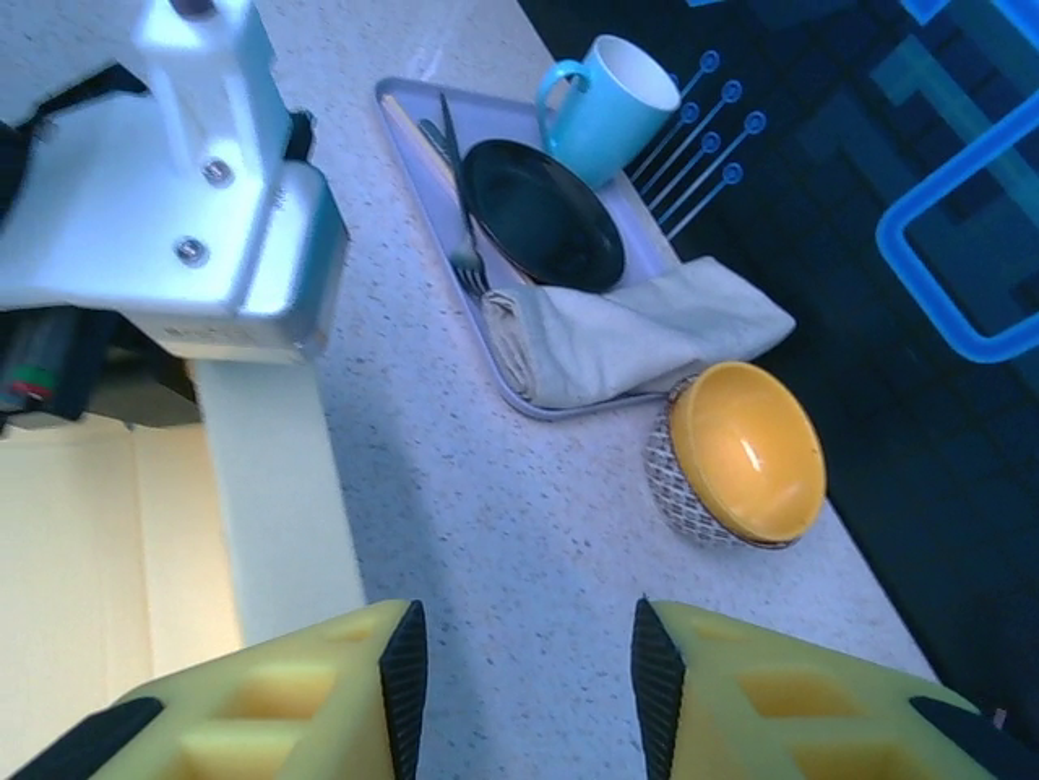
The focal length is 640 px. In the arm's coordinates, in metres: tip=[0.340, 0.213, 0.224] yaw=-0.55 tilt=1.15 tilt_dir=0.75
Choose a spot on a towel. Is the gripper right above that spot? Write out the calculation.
Towel: at (569, 348)
Where the gripper would land: (256, 764)
Gap right in the image ≈ 0.138 m
Gap up in the image ≈ 0.242 m
Image right, in the arm's axes = (cos(yaw), sin(yaw)) = (cos(-0.55), sin(-0.55)) = (0.853, -0.523)
Image up, in the arm's axes = (-sin(yaw), cos(yaw)) = (0.523, 0.853)
Move = gap right × image right + gap up × image up = 0.138 × (0.853, -0.523) + 0.242 × (0.523, 0.853) = (0.244, 0.134) m
Goal = tip + move = (0.340, 0.213) + (0.244, 0.134) = (0.584, 0.347) m
Distance to move = √(0.244² + 0.134²) = 0.278 m
Lined up (within 0.02 m)? 0.278 ≥ 0.02, so no
